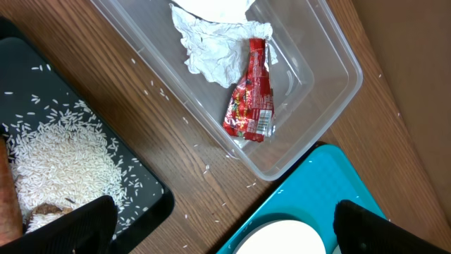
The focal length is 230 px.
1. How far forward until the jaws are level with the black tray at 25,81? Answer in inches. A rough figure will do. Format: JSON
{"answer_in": 7}
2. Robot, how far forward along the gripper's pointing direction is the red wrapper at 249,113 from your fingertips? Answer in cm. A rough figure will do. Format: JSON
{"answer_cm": 22}
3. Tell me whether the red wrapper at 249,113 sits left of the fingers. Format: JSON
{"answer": false}
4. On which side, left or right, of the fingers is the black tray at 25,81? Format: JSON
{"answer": "left"}
